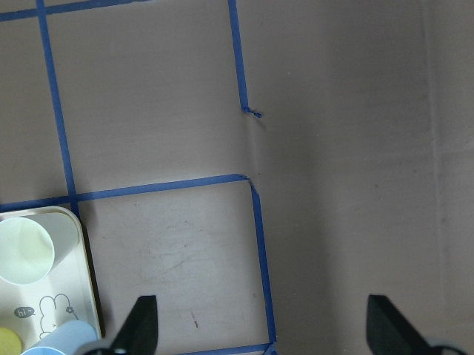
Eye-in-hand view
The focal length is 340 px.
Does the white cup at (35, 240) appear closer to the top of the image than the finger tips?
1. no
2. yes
2
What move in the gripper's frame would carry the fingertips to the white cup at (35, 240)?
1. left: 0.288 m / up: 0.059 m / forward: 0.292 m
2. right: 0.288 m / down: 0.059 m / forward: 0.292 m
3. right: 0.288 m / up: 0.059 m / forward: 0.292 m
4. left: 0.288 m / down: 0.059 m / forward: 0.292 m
4
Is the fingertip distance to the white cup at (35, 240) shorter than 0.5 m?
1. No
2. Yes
2
